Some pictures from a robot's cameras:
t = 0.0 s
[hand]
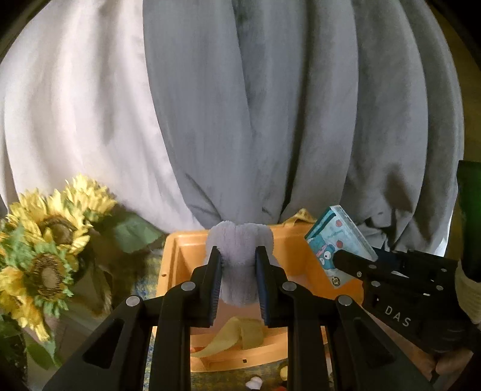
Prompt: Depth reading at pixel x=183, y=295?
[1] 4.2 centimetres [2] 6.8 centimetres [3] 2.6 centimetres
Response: 2

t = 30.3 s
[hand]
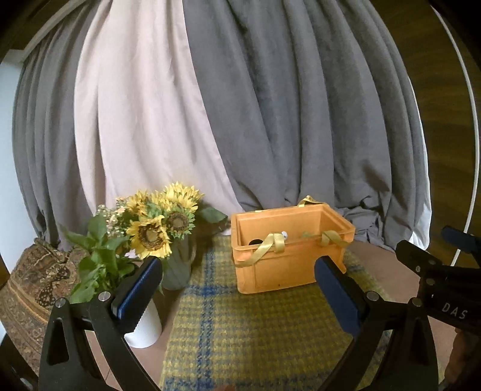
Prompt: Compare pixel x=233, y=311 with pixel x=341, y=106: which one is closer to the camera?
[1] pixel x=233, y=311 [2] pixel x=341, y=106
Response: 1

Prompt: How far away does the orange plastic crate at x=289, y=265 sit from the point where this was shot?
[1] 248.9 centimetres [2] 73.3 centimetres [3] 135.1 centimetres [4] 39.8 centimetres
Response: 4

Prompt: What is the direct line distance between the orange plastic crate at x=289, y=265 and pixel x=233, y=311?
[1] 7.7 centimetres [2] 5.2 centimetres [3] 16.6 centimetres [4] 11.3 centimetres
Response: 3

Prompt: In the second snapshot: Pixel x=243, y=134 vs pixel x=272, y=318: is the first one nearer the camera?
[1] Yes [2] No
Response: 2

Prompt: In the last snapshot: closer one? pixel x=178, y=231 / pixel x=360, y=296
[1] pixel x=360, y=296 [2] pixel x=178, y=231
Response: 1

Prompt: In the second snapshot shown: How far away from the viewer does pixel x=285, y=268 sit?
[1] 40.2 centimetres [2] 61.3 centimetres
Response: 1

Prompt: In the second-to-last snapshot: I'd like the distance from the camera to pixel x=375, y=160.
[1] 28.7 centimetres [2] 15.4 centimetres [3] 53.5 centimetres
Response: 1

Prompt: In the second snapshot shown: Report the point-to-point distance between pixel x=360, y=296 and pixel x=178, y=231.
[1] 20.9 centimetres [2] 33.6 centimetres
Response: 2

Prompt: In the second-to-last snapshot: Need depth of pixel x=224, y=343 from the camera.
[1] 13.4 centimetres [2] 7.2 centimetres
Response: 1

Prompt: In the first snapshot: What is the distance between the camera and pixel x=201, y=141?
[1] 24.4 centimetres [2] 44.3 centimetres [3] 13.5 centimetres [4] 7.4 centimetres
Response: 1

